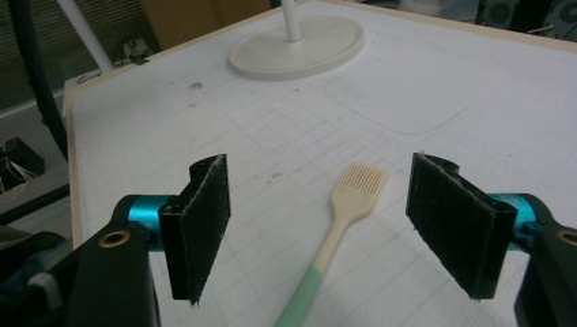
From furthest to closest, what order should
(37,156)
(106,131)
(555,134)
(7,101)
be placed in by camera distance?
(7,101) > (37,156) > (106,131) > (555,134)

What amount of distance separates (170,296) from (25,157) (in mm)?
1824

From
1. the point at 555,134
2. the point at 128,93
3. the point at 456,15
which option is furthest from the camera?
the point at 456,15

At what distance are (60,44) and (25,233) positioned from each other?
2424 millimetres

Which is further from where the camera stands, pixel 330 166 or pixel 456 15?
pixel 456 15

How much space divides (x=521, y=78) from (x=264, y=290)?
0.323 meters

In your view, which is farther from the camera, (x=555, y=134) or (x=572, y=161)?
(x=555, y=134)

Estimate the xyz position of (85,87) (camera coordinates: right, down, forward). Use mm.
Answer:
(-347, -127, 500)

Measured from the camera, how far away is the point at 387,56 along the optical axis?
384 mm

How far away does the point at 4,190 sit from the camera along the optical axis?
57.20 inches

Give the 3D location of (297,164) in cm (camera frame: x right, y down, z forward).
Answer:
(0.8, 0.1, 26.4)

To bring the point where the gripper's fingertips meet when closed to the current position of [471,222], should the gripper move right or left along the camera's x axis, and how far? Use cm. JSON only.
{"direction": "right", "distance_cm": 3.6}

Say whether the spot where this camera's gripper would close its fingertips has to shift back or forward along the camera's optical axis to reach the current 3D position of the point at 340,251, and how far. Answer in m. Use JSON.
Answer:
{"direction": "forward", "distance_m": 0.082}

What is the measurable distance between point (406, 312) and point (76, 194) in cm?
30.9

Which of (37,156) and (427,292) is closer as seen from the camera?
(427,292)

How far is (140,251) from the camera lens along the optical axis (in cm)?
6.0

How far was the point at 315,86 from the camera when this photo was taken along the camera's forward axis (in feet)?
1.181

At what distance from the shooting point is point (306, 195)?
235 millimetres

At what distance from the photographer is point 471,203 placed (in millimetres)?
71

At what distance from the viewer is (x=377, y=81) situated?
343mm

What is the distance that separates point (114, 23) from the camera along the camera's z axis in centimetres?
208.2

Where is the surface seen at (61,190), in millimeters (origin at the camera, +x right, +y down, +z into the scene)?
(-1028, 124, 1330)

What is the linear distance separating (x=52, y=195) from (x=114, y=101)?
47.90 inches

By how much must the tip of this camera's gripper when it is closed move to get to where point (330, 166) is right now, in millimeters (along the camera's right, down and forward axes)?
(26, -3, 141)

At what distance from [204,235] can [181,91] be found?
1.245 ft

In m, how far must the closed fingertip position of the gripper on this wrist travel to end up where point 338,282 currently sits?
0.097

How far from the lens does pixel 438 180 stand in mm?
86
